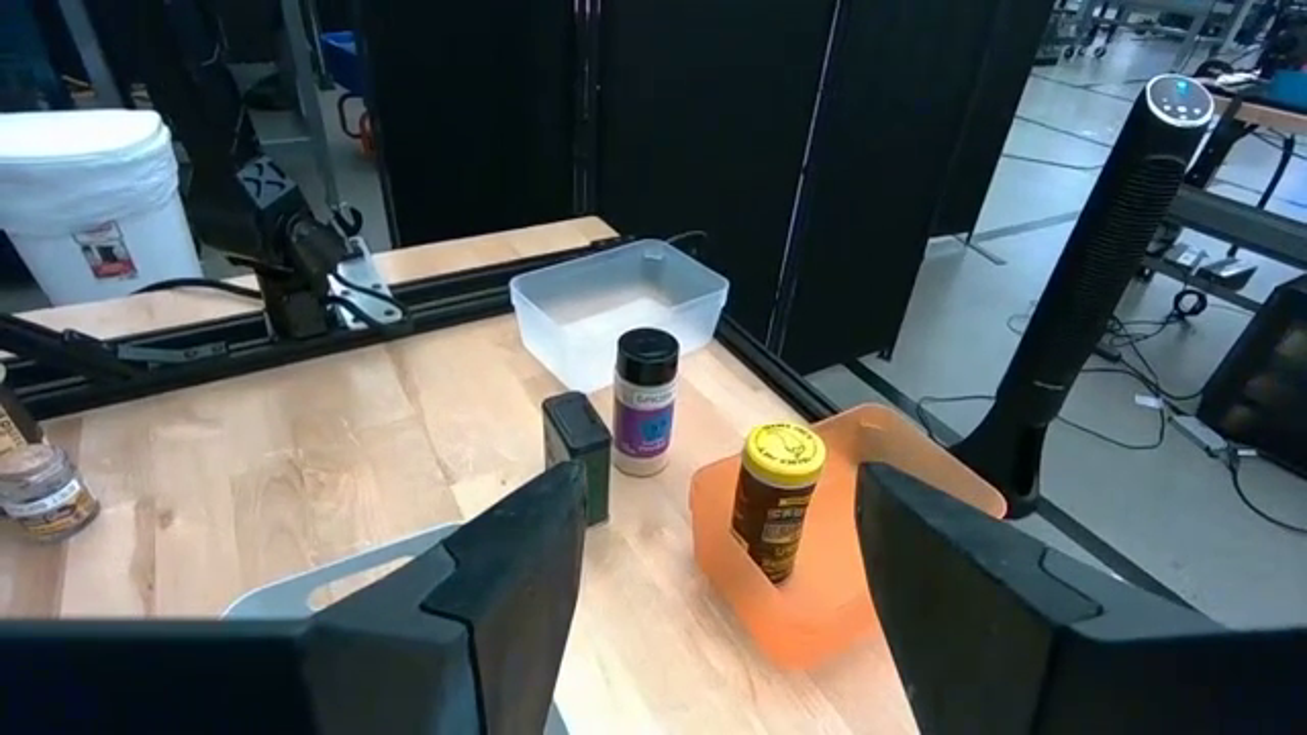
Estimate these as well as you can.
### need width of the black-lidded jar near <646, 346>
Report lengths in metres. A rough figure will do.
approximately 0.04 m

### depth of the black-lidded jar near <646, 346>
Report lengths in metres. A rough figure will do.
approximately 0.47 m

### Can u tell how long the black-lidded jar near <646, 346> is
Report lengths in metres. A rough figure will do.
approximately 0.12 m

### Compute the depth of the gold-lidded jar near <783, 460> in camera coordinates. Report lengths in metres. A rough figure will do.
approximately 0.39 m

